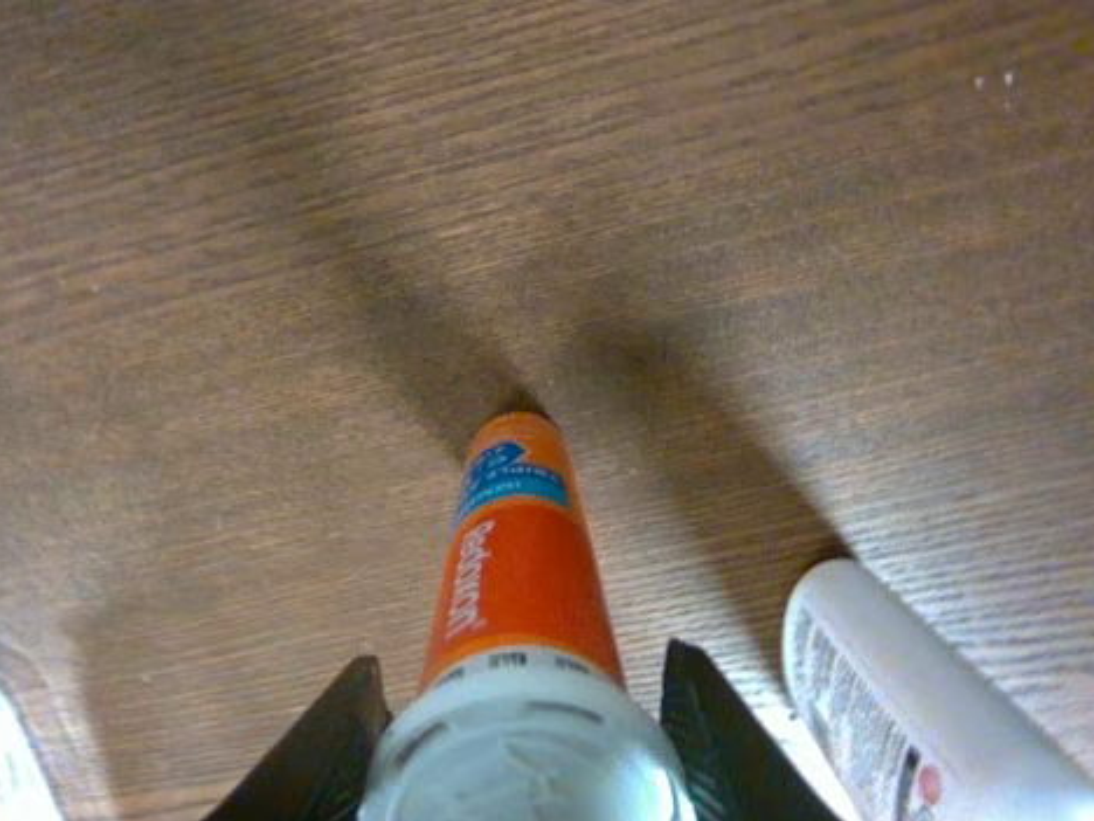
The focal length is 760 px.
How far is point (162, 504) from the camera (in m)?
0.213
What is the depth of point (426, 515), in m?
0.211
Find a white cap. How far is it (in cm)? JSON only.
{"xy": [527, 759], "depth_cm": 7.3}
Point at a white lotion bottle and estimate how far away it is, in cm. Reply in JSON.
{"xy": [952, 770], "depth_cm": 13.3}
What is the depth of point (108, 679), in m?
0.226
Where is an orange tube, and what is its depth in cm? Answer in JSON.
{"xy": [522, 585], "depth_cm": 10.1}
